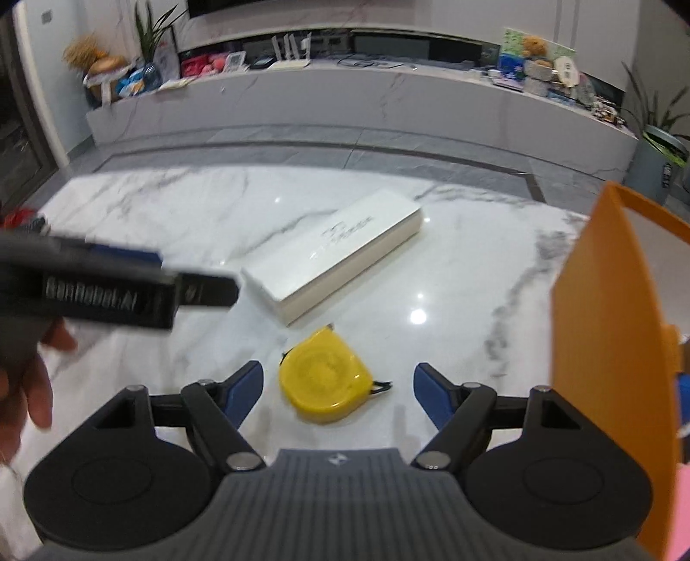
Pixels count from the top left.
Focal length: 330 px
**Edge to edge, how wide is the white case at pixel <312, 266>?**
50 mm.

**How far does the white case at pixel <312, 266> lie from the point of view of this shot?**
230 mm.

